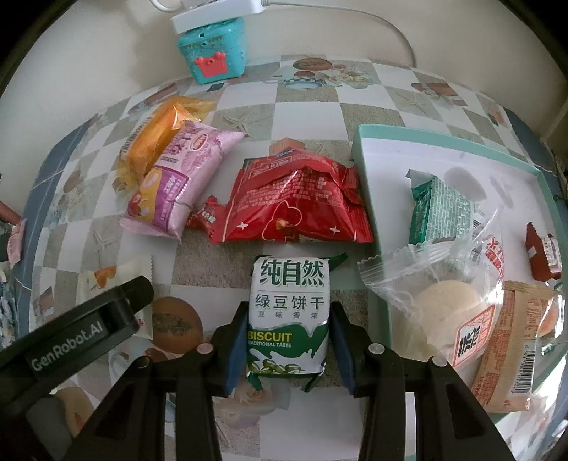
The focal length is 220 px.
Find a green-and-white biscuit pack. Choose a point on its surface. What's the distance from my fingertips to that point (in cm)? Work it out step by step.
Where the fingertips would meet: pixel (289, 310), depth ≈ 12.9 cm
Green-and-white biscuit pack: pixel (289, 315), depth ≈ 10.3 cm
Ahead = object depth - fingertip depth = 10.3 - 12.9 = -2.6 cm
Right of the fingertips ≈ 0.0 cm
Down from the fingertips ≈ -0.4 cm
Straight-line distance = sqrt(ahead^2 + right^2 + down^2) = sqrt((-2.6)^2 + 0.0^2 + (-0.4)^2) = 2.6 cm
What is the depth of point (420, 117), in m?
0.177
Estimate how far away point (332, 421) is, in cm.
10.4
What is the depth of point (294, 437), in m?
0.101
